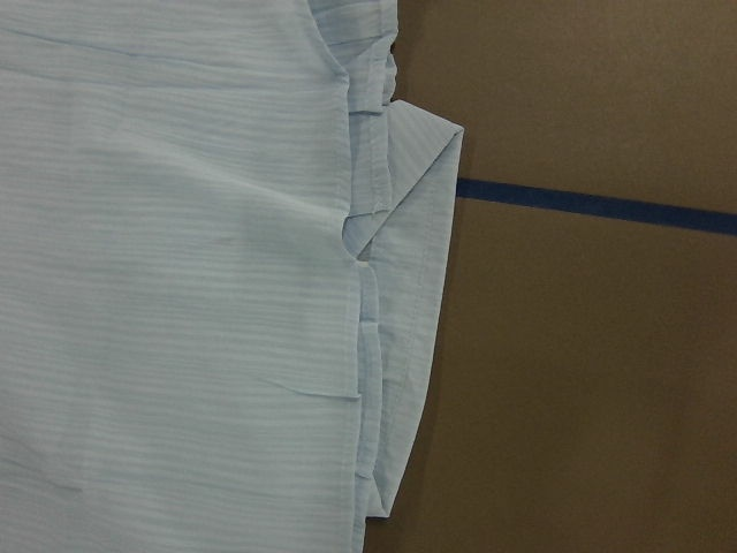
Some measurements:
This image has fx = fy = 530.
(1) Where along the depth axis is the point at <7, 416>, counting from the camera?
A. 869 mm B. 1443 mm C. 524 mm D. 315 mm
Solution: D
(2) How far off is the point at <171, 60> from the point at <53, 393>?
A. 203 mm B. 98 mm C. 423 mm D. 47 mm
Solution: A
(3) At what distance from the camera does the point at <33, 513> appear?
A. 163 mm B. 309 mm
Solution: B
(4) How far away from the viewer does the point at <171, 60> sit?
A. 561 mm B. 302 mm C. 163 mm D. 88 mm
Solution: B
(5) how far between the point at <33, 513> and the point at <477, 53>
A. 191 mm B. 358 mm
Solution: B
